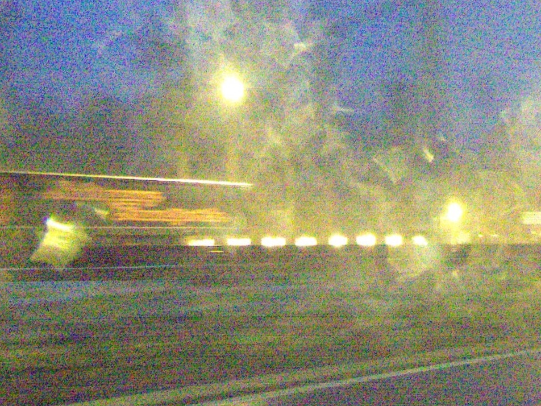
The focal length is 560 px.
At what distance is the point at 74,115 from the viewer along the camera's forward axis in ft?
151

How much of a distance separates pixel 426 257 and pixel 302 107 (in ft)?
113

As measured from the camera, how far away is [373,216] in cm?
5323

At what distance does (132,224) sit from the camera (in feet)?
97.1

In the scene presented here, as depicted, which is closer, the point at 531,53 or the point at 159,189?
the point at 531,53

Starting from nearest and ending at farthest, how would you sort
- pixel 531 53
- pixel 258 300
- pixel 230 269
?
1. pixel 531 53
2. pixel 258 300
3. pixel 230 269

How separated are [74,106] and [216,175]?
19.4 meters

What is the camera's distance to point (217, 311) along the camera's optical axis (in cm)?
720

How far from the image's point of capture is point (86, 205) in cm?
2853

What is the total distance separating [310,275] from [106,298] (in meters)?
3.94

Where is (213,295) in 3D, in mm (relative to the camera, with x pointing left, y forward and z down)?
(790, 7988, 1267)

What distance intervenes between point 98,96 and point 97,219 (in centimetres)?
2088

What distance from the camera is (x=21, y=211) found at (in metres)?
27.0

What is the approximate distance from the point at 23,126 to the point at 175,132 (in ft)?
40.0

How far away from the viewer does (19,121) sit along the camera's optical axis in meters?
35.3

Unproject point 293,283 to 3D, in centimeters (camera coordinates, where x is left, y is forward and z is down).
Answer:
(-40, 936, 129)

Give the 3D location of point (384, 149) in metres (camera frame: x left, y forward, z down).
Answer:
(-2.48, 12.02, -1.10)

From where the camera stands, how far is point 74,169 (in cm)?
2831

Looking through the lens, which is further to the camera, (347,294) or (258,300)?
(347,294)

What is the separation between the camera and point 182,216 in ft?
101

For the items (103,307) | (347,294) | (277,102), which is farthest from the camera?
(277,102)

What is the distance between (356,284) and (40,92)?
134 feet

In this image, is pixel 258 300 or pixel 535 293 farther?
pixel 535 293
